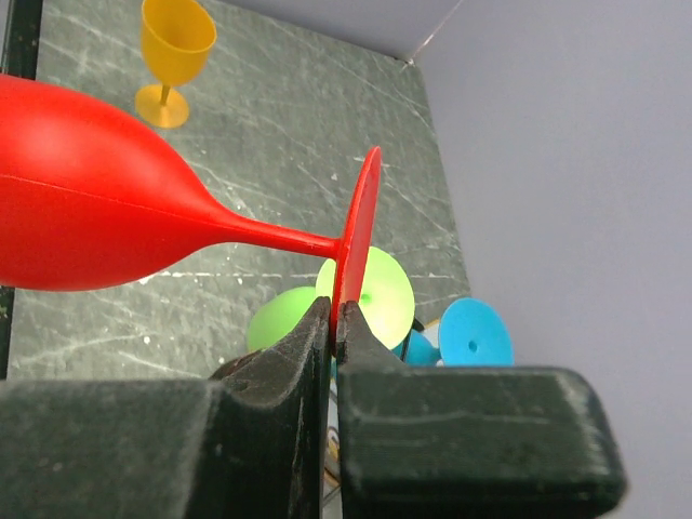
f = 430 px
Need depth of pixel (x=304, y=227) from the camera. Reply in plain English.
I'd say 26.9 inches.
How far would I have to move to get from pixel (x=175, y=337) to pixel (x=191, y=142) in a straight line? Reply in plain English.
Just about 11.4 inches.
the depth at pixel (x=236, y=194)? Reply in plain English.
Pixel (x=236, y=194) sits about 25.2 inches away.
Need depth of pixel (x=191, y=142) from the camera. Reply in plain English.
Around 24.9 inches.
What is the distance between the camera and pixel (x=175, y=337)? Reply in plain English.
I'd say 21.0 inches.
Depth check: which is nearer the camera, pixel (x=457, y=71) or pixel (x=361, y=331)? Reply in plain English.
The nearer one is pixel (x=361, y=331).
What's the depth of pixel (x=269, y=98) in this frame? Reply in plain English.
Close to 28.8 inches.
Please give distance of pixel (x=269, y=98) from pixel (x=236, y=194). Reply in plain English.
Straight line: 7.9 inches.
